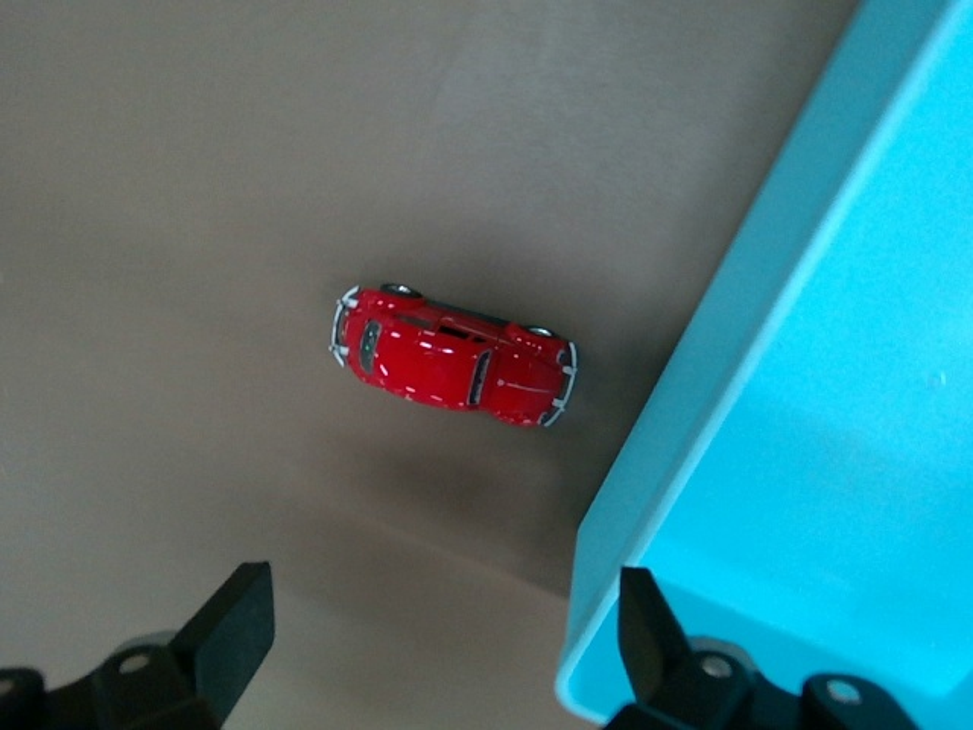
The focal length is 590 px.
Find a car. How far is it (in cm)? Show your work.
Pixel: (427, 350)
Edges: (333, 320), (571, 391)
Apparent span = √((571 - 333)² + (391 - 320)²) = 248 px
Real span ≈ 11.8 cm
Depth = focal length · real span / apparent span = 590 · 11.8 / 248 = 28.1 cm
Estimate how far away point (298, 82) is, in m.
0.260
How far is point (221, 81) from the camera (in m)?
0.263
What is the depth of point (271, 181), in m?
0.274
